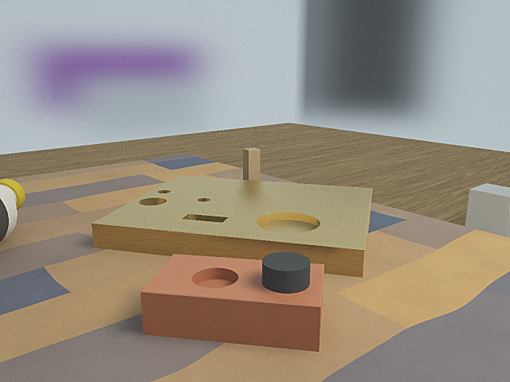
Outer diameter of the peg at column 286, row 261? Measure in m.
0.026
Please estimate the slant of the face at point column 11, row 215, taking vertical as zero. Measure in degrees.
1
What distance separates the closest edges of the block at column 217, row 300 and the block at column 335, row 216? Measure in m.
0.043
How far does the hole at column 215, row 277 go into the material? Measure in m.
0.007
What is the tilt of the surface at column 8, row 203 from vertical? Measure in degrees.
19
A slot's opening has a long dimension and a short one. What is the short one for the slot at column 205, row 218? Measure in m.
0.014
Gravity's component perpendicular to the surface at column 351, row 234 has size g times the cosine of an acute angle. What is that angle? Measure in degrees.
0
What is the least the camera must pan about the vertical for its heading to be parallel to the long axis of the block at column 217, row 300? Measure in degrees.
80
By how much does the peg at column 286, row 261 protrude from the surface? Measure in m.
0.013
